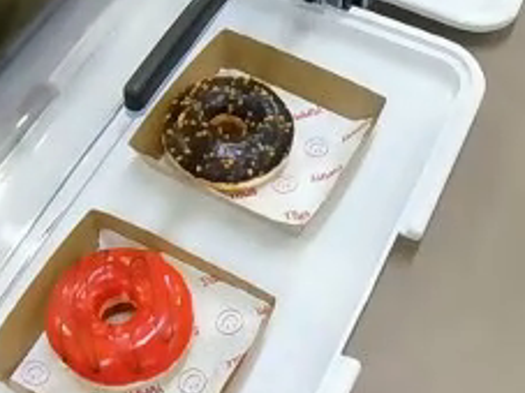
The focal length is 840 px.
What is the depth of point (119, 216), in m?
0.56
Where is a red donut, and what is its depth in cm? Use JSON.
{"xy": [121, 313], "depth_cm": 51.7}
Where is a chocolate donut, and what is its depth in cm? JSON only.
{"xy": [227, 130], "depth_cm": 58.7}
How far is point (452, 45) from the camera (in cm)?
65.5
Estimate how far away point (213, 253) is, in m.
0.55
